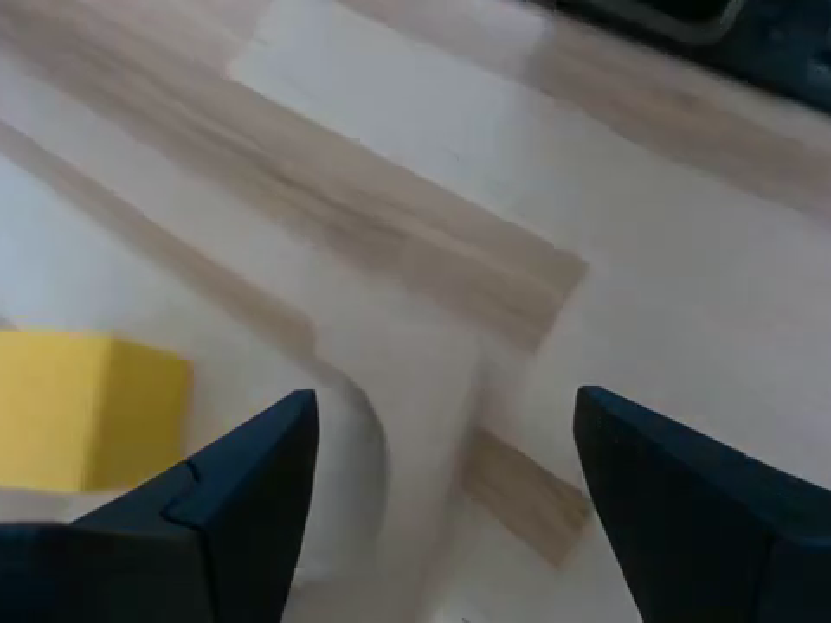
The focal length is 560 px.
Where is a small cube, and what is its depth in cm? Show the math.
Location: (73, 426)
Endpoints: (66, 492), (83, 335)
Size in the image = sqrt((83 - 66)**2 + (492 - 335)**2) = 158 px
Real size ~ 2.9 cm
Distance = focal length * real size / size in the image = 560 * 2.9 / 158 = 10.3 cm
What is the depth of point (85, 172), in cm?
15.5
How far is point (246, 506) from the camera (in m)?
0.069
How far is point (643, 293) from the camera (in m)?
0.120
